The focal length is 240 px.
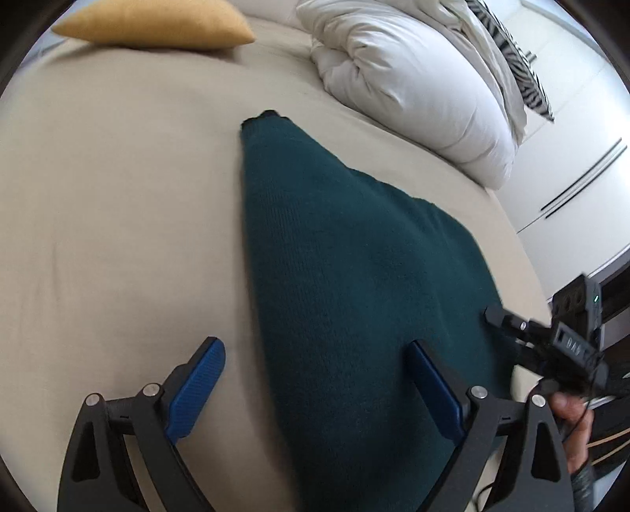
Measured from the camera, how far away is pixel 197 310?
0.106 meters

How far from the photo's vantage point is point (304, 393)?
9.8 centimetres

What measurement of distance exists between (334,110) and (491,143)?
1.143ft

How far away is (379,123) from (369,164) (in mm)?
156

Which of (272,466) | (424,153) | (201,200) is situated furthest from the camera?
(424,153)

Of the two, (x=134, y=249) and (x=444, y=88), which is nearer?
(x=134, y=249)

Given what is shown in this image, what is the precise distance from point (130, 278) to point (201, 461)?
0.298 ft

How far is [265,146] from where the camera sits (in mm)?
152

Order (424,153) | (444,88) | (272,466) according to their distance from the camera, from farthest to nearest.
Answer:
(424,153), (444,88), (272,466)

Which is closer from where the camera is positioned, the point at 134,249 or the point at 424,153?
the point at 134,249

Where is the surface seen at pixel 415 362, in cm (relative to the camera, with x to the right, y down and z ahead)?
(4.8, 4.2, 10.1)

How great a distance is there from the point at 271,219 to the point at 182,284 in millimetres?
58

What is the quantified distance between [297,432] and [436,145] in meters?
0.479

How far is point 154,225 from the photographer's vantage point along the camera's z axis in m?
0.111

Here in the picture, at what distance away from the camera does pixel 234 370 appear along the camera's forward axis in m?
0.101

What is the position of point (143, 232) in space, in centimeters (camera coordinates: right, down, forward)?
(-9.2, -2.2, 10.6)

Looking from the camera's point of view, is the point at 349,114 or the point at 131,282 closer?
the point at 131,282

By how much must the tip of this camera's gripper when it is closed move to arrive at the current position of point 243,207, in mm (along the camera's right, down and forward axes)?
(-43, -76, 14)

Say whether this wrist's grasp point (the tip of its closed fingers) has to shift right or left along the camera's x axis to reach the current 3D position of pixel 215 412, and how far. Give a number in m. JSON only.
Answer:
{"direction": "left", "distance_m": 0.042}

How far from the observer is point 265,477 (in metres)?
0.080

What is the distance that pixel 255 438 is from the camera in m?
0.089

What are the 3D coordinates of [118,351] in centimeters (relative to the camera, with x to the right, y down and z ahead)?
(-8.7, 3.5, 7.8)

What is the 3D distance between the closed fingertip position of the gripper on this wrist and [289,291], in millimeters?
33

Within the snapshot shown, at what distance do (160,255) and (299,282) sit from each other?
0.074m

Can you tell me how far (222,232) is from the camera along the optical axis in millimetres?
131

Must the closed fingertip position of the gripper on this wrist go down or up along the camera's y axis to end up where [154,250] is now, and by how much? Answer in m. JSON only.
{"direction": "up", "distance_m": 0.047}

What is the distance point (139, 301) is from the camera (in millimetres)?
93
